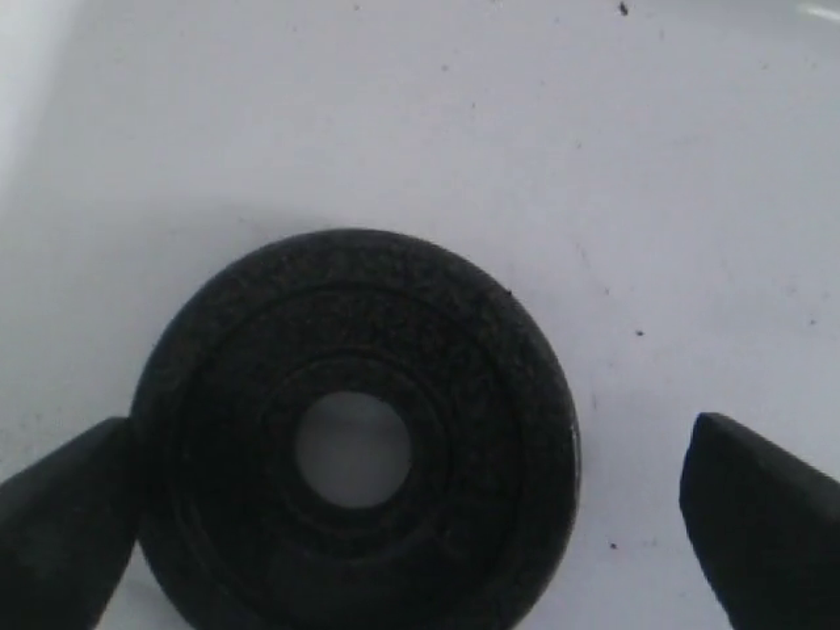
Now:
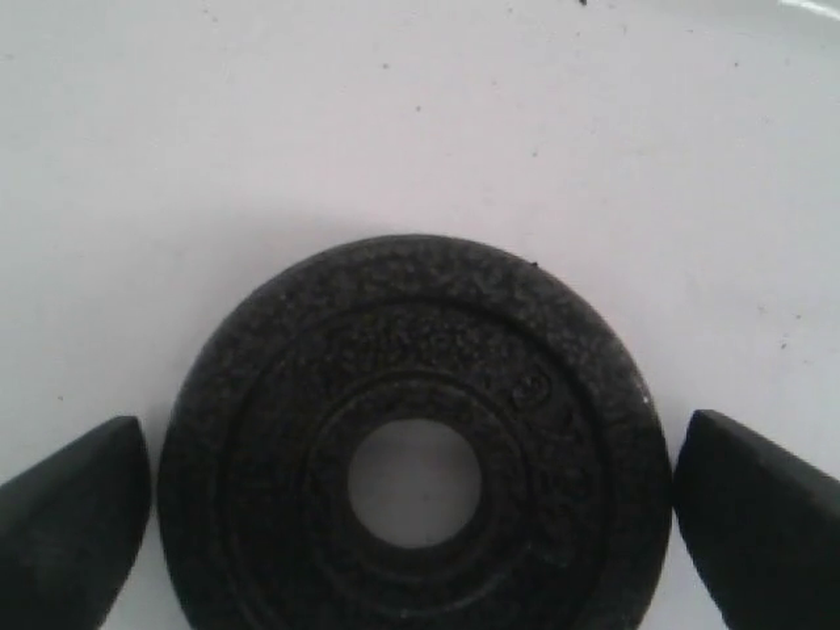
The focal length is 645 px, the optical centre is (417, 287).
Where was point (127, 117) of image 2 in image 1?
[231, 147]
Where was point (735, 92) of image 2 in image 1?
[741, 130]
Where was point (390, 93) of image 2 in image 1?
[446, 129]
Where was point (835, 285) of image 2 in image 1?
[827, 296]
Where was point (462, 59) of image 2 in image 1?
[507, 101]
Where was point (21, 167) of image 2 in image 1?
[144, 186]
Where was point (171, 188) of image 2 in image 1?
[265, 205]
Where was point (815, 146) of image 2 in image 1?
[811, 176]
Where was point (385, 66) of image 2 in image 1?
[442, 106]
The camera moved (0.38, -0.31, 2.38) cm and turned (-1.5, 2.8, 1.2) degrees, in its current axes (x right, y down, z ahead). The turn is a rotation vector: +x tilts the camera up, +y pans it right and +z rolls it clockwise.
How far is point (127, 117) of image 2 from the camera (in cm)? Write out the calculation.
In image 1: (231, 147)
Lens distortion: small
Corrected for the turn = (231, 147) rotated by (1.5, -2.8, -1.2) degrees = (192, 131)
Parallax in x = 192 − 127 = 65 px
Pixels from centre = 192 − 417 = -225 px
Depth = (focal length × move right − pixels from centre × move ahead) ÷ parallax = (645 × 0.38 − (-225) × 2.38) ÷ 65 = (245.1 − (-535.5)) ÷ 65 = 780.6 ÷ 65 = 12.0 cm
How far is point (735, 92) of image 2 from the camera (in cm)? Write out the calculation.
In image 1: (741, 130)
Lens distortion: small
Corrected for the turn = (741, 130) rotated by (1.5, -2.8, -1.2) degrees = (701, 109)
Parallax in x = 701 − 735 = -34 px
Pixels from centre = 701 − 417 = 284 px
Depth = (focal length × move right − pixels from centre × move ahead) ÷ parallax = (645 × 0.38 − 284 × 2.38) ÷ (-34) = (245.1 − 675.92) ÷ (-34) = -430.82 ÷ (-34) = 12.7 cm
